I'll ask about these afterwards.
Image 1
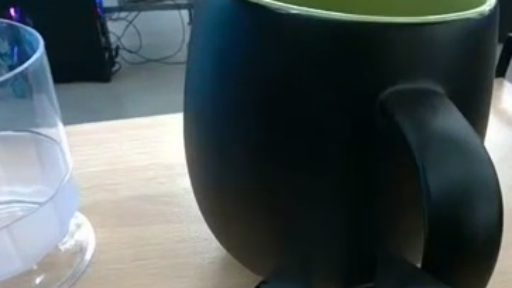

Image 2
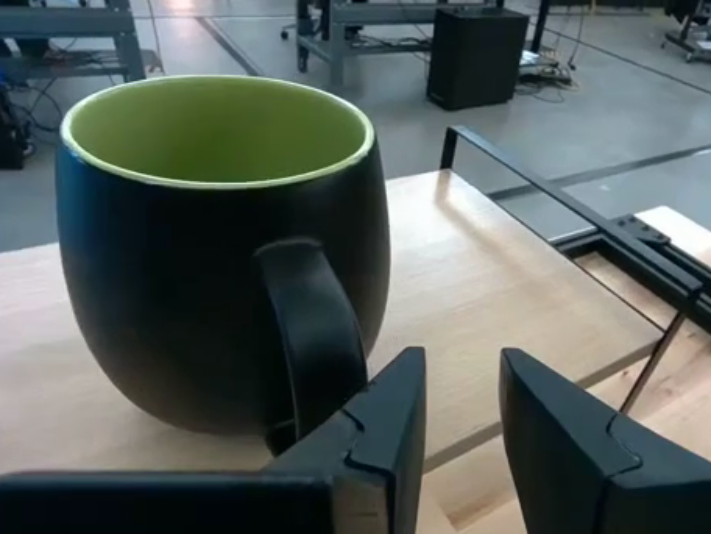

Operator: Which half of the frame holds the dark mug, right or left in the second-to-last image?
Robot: Right
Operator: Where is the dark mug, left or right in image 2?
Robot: Left
